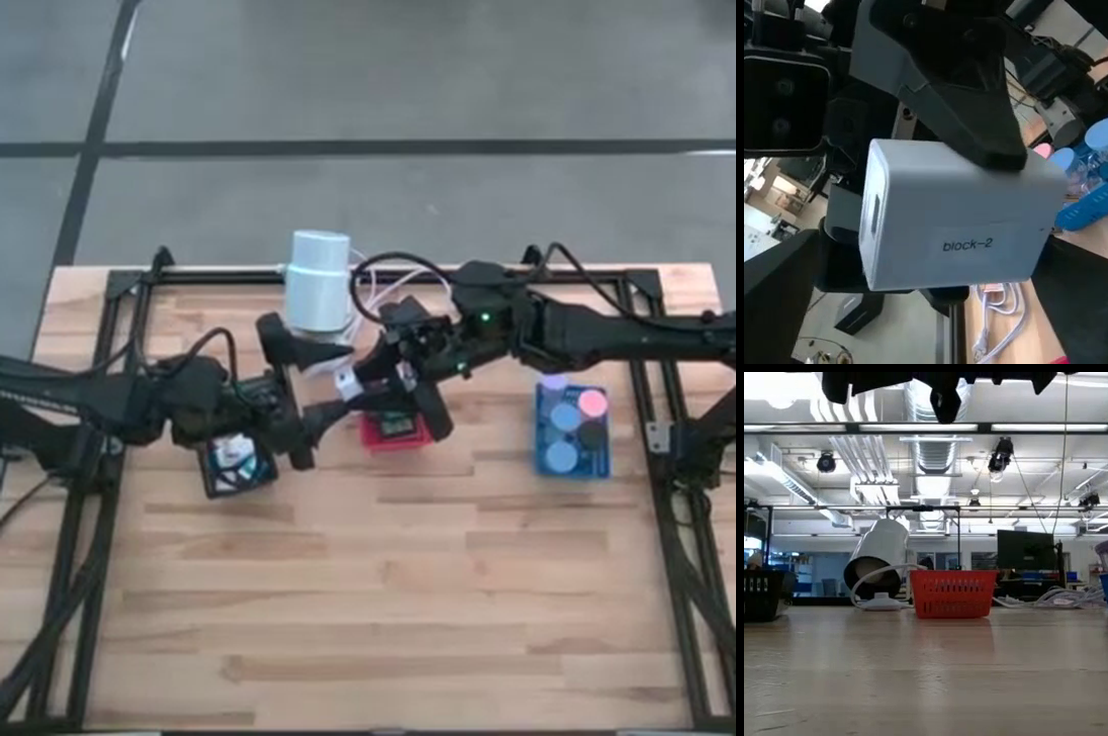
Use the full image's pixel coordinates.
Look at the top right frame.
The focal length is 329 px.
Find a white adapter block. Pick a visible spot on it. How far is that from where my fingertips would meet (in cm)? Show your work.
Where the fingertips would meet: pixel (925, 242), depth ≈ 11.0 cm
White adapter block: pixel (948, 217), depth ≈ 8.7 cm
Forward = object depth − fingertip depth = 8.7 − 11.0 = -2.3 cm
Right of the fingertips ≈ 0.4 cm
Down from the fingertips ≈ -1.1 cm
Straight-line distance = √(forward² + right² + down²) = √((-2.3)² + 0.4² + (-1.1)²) = 2.6 cm
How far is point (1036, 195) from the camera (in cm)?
9.0
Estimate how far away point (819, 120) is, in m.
0.162
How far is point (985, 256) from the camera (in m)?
0.093
